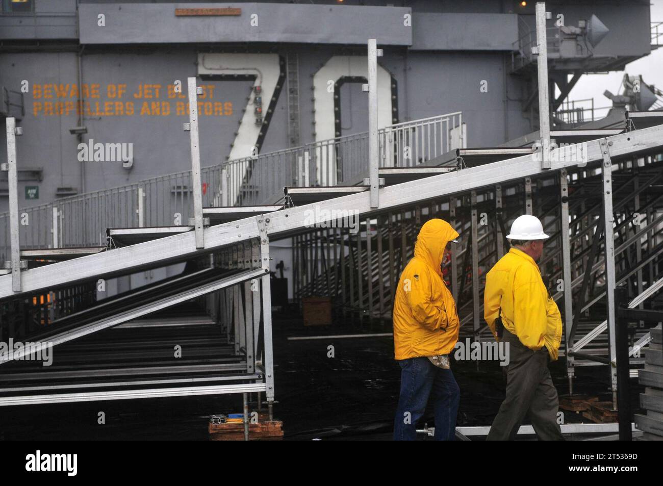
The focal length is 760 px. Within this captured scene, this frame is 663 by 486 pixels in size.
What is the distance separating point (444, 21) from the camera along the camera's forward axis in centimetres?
2511

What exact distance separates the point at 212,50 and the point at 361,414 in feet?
57.4

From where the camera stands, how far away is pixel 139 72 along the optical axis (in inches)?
933

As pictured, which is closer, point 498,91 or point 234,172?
point 234,172

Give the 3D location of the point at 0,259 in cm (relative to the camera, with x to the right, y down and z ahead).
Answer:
(-554, 28, 1265)

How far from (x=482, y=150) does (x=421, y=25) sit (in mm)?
16685

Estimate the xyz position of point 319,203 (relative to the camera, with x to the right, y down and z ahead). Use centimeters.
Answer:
(-15, -47, 900)

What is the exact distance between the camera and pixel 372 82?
8.56 m

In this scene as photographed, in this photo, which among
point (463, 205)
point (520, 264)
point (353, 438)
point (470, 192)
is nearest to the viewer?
point (520, 264)

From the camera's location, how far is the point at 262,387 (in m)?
8.16

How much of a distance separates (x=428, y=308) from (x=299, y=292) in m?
18.4

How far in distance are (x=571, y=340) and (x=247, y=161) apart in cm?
537

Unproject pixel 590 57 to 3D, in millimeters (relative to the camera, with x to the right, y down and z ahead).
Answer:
(8279, -5938, 24156)

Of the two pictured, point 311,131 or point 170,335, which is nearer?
point 170,335

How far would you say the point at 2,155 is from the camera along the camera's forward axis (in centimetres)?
2316

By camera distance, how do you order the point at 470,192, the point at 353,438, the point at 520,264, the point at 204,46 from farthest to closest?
the point at 204,46, the point at 470,192, the point at 353,438, the point at 520,264

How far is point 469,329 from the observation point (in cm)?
1371

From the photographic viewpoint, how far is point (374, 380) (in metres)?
11.7

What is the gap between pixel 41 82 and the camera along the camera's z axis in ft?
76.8

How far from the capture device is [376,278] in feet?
69.4

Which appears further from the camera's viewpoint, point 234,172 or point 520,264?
point 234,172

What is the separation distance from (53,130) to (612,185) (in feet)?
56.0

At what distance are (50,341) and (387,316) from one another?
11.0 metres
